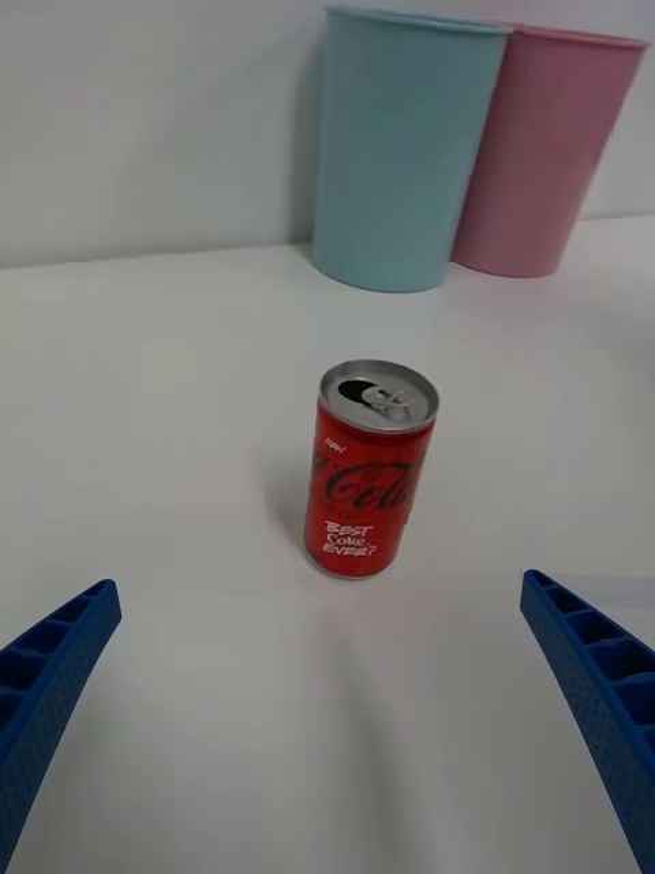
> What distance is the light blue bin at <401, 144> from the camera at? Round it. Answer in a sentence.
From the viewpoint of this photo, the light blue bin at <401, 144> is 47 centimetres away.
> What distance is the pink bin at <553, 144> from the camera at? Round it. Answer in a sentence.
From the viewpoint of this photo, the pink bin at <553, 144> is 52 centimetres away.
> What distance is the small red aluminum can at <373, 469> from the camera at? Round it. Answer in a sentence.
From the viewpoint of this photo, the small red aluminum can at <373, 469> is 22 centimetres away.
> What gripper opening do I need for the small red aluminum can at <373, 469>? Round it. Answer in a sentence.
The small red aluminum can at <373, 469> is roughly 5 centimetres across.
